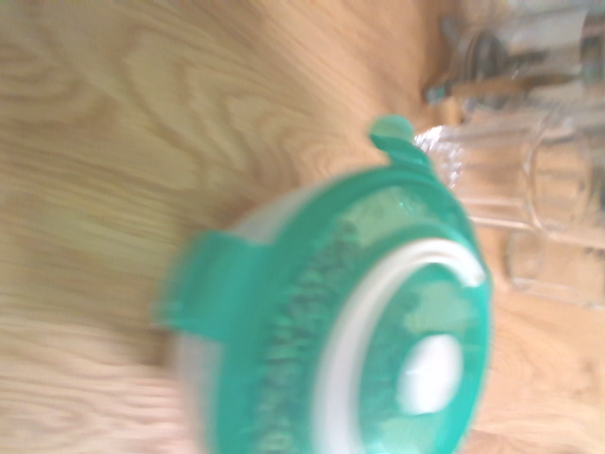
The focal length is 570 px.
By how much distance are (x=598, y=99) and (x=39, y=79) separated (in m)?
0.267

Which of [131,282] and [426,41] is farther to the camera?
[426,41]

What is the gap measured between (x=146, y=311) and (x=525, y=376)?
1.204 feet

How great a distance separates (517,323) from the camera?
0.491m

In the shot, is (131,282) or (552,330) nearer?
(131,282)

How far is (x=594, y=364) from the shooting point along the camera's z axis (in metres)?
0.593

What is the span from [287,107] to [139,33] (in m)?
0.087

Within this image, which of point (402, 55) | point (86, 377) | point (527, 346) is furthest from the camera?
point (527, 346)

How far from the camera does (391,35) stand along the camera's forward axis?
355mm

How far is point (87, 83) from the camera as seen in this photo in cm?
24.5

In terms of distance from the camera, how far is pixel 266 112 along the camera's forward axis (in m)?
0.303

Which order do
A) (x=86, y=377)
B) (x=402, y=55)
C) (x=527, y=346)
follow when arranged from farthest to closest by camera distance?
(x=527, y=346), (x=402, y=55), (x=86, y=377)

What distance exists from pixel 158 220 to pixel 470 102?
0.221 meters

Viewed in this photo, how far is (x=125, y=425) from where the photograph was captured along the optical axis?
273 millimetres

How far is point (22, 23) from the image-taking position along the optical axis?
0.743 ft

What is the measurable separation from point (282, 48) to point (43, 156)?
0.442 feet

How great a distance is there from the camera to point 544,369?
527mm

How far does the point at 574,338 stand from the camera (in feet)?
1.838

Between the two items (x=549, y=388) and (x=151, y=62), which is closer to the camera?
(x=151, y=62)

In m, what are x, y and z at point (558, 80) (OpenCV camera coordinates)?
(0.139, -0.080, 0.313)

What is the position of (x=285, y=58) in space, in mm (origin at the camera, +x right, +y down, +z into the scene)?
(-9, -91, 308)

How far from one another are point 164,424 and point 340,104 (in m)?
0.199

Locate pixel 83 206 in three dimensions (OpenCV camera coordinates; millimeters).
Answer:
(-94, -9, 249)
